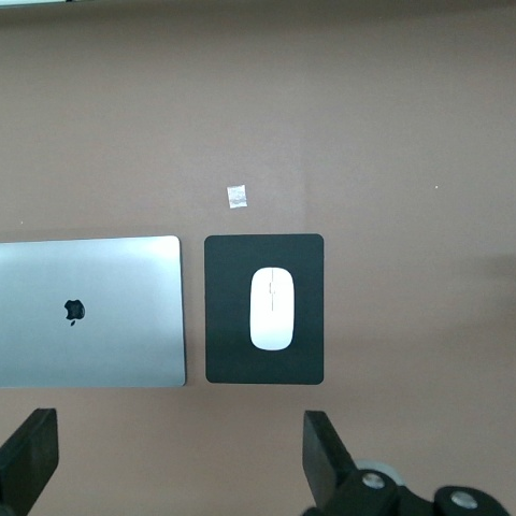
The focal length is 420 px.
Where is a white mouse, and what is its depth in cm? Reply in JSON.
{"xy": [272, 290], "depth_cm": 57.3}
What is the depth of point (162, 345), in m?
0.58
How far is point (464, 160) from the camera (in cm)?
54.4
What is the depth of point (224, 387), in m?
0.59
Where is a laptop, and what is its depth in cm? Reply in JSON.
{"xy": [76, 312], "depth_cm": 59.2}
